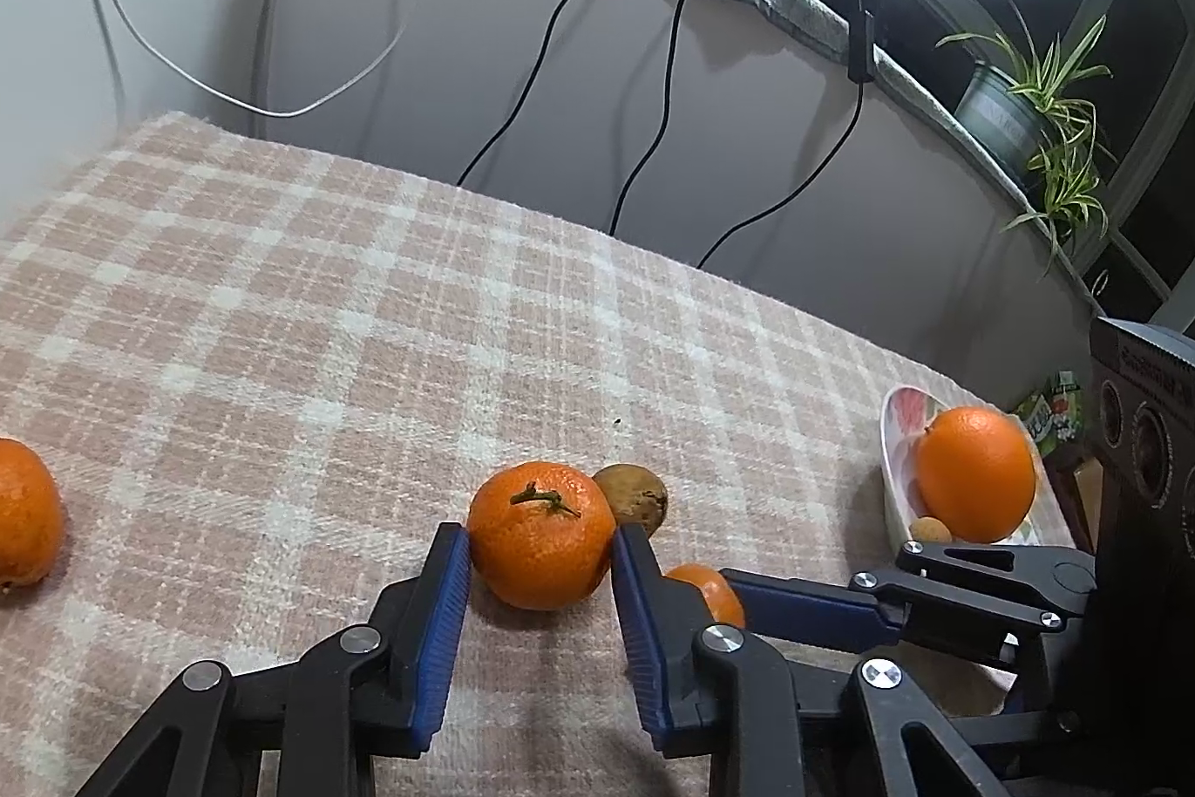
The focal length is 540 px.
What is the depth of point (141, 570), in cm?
9.9
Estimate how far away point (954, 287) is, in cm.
51.1
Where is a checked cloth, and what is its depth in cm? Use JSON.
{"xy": [290, 345], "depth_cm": 15.8}
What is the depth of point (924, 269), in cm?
49.6
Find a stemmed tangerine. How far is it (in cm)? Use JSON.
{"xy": [544, 527], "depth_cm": 11.8}
